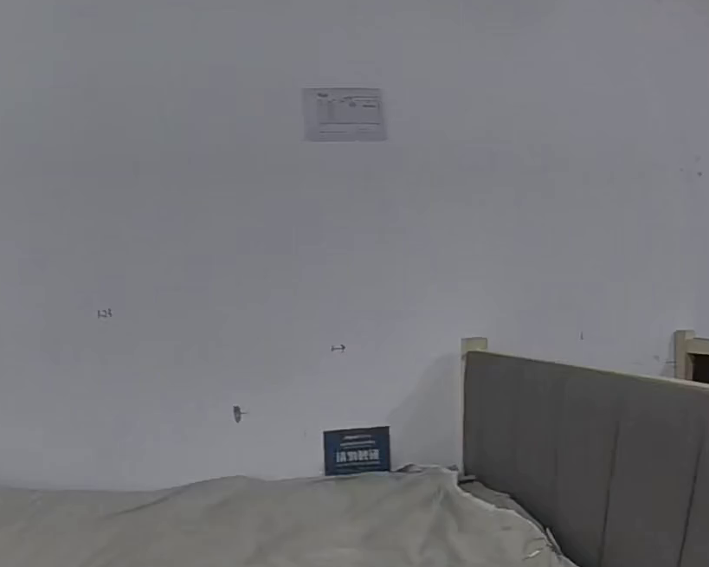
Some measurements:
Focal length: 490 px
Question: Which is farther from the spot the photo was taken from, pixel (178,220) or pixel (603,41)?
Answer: pixel (603,41)

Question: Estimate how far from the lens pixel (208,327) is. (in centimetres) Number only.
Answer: 122

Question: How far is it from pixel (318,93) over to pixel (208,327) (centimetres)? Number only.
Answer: 71

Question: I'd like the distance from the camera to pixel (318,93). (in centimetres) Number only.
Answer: 132

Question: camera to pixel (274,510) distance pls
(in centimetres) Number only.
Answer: 93

